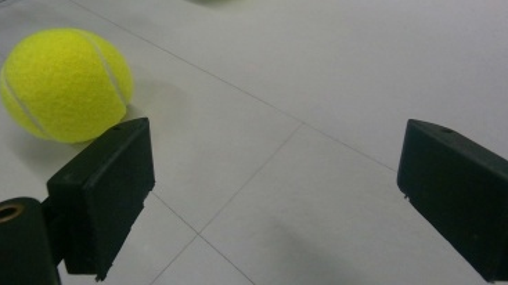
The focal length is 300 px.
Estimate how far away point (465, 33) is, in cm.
25.4
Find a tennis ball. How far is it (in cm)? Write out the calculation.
Location: (65, 75)
Edge pixels: (65, 29), (65, 141)
Span in pixels = 141 - 29 = 112 px
Actual span ≈ 6.1 cm
Depth = focal length × actual span / span in pixels = 300 × 6.1 / 112 = 16.3 cm
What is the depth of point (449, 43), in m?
0.245
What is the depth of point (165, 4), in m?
0.317
